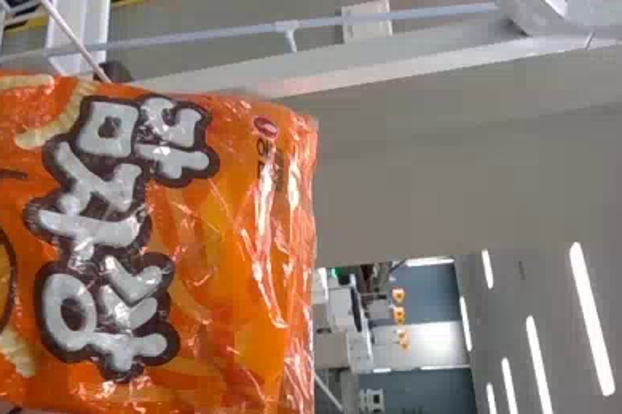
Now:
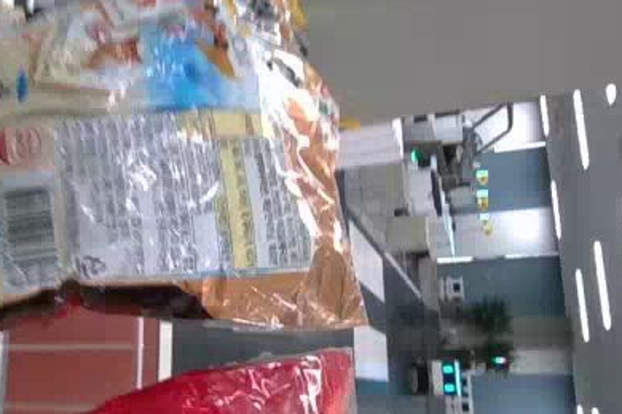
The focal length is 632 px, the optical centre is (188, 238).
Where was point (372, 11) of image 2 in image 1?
hidden
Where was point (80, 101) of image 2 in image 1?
out of view
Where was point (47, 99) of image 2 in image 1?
out of view
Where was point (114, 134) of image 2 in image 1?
out of view
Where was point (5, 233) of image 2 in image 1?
out of view
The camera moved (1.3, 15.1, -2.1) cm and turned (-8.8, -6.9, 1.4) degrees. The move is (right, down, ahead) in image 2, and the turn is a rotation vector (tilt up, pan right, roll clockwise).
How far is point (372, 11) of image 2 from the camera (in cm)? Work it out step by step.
In image 1: hidden, so can't triangulate
Depth ≈ 156.7 cm
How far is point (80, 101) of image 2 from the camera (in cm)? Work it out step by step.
In image 1: out of view, so can't triangulate
Depth ≈ 21.7 cm
